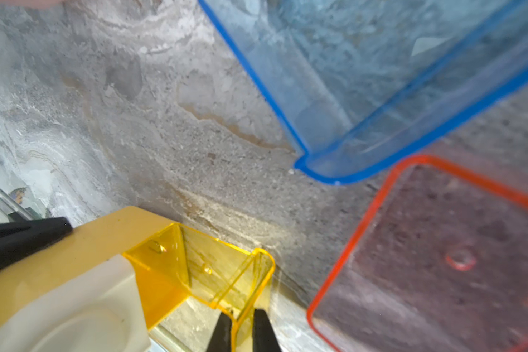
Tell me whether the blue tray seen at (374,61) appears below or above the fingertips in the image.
above
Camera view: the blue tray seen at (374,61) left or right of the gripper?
right
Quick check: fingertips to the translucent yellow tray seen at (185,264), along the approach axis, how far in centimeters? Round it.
4 cm
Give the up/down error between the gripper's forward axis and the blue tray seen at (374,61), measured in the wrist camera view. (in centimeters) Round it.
9 cm up
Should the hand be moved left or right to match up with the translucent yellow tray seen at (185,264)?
left
